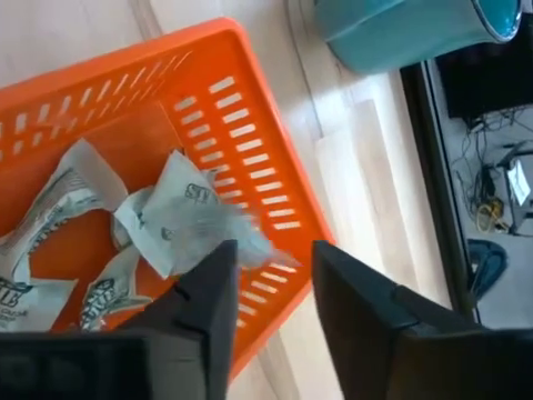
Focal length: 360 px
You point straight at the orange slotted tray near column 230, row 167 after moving 2 centimeters left and 1 centimeter up.
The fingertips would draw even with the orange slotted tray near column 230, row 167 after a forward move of 7 centimeters.
